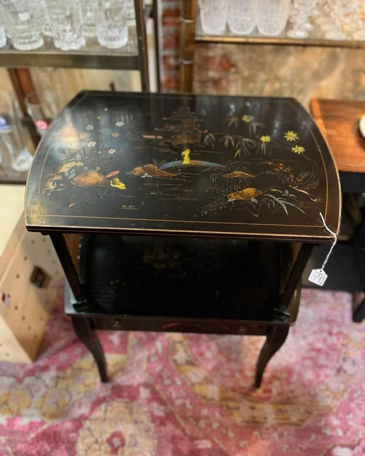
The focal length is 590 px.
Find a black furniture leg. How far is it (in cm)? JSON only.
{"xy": [269, 348], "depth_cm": 123.4}
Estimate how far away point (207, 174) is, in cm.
109.3
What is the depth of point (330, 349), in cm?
144.9
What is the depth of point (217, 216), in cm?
102.1
